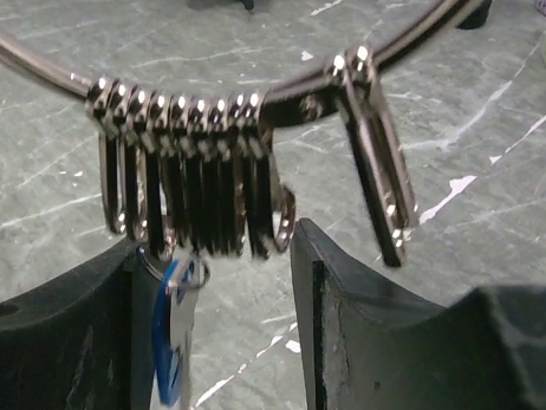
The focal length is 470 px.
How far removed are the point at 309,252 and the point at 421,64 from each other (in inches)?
13.46

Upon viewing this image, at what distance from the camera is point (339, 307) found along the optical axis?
7.8 centimetres

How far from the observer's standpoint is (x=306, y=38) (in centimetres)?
42.9

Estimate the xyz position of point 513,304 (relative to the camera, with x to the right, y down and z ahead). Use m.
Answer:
(0.018, 0.007, 0.036)

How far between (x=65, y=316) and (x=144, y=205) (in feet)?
0.125

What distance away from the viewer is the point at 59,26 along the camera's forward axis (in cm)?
46.1

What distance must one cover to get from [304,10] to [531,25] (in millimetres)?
211

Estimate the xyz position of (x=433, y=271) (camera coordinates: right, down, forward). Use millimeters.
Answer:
(98, 40, 294)

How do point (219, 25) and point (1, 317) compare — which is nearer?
point (1, 317)

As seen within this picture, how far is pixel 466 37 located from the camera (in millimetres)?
420

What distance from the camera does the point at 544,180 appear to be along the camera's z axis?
0.329m

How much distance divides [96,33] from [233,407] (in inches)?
14.87

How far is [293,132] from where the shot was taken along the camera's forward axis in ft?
1.188

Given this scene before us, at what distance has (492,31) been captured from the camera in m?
0.424

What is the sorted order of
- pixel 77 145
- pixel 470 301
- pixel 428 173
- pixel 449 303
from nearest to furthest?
pixel 470 301 < pixel 449 303 < pixel 428 173 < pixel 77 145

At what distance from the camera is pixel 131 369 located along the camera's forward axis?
0.105 meters

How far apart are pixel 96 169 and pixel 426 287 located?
24.8 cm

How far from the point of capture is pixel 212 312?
28.4cm

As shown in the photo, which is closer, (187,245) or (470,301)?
(470,301)

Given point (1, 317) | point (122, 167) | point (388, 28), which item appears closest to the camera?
point (1, 317)

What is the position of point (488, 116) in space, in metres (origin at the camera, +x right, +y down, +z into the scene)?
(0.167, -0.069, 0.364)

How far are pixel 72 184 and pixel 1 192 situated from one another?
0.055m

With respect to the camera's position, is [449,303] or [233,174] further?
[449,303]
